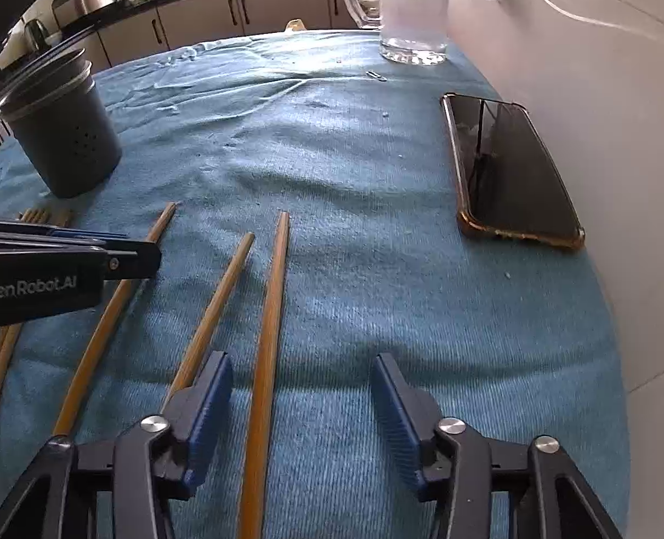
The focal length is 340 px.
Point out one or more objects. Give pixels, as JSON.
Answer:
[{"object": "white tiled wall", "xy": [635, 113]}]

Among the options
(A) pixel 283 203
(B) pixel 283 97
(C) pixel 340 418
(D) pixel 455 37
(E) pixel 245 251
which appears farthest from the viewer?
(D) pixel 455 37

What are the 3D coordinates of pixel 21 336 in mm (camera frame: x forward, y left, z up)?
(134, 185, -41)

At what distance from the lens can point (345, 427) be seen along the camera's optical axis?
11.4 centimetres

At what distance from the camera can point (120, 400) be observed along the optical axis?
0.389 ft

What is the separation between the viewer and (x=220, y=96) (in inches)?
11.01

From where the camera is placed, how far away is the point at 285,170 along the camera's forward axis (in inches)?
7.89

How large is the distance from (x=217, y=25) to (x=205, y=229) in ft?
4.695

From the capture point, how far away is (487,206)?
170mm

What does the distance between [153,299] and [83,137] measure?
150 millimetres

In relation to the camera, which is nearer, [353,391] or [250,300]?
[353,391]

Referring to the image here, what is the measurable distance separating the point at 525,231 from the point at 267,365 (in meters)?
0.145

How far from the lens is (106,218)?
189 mm

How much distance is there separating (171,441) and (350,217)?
0.137m

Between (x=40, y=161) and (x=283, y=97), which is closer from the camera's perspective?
(x=40, y=161)

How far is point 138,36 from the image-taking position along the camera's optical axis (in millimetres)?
1082

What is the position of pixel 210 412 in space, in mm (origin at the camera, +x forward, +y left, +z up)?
(88, 35, -42)

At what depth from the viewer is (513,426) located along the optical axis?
0.108 metres
